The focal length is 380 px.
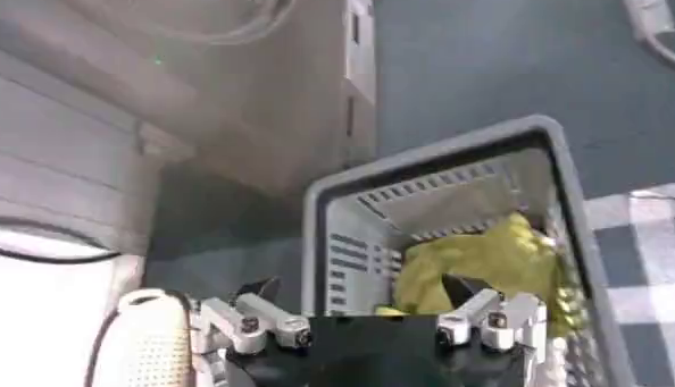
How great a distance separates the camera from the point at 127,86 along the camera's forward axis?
354 mm

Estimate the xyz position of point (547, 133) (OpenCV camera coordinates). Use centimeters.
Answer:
(18.7, -5.4, 32.9)

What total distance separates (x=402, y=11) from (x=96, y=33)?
603 mm

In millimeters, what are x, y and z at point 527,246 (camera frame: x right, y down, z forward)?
(236, 66, 457)

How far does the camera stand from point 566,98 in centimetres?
54.4

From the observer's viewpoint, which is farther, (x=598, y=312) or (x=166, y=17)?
(x=166, y=17)

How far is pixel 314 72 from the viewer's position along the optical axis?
0.567 m

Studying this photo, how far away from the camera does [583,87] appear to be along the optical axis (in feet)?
1.754

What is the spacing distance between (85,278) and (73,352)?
0.169 metres

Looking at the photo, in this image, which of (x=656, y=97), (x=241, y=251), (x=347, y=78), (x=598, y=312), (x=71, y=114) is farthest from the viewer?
(x=241, y=251)

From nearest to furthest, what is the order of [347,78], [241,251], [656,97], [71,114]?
1. [71,114]
2. [656,97]
3. [347,78]
4. [241,251]

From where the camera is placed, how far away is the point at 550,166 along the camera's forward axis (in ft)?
1.083

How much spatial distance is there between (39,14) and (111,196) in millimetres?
318

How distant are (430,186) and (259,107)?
0.232 m

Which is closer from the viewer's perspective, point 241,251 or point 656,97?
point 656,97

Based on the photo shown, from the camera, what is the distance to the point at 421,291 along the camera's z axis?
51.1 centimetres

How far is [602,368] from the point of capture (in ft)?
0.887

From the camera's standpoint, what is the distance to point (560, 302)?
43.2cm

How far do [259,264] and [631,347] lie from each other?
644 millimetres

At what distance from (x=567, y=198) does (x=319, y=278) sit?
0.896 feet

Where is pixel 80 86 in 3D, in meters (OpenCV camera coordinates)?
(-0.227, -0.094, 0.335)

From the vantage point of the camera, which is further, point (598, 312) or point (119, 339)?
point (119, 339)

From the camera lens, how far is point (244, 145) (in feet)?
1.565
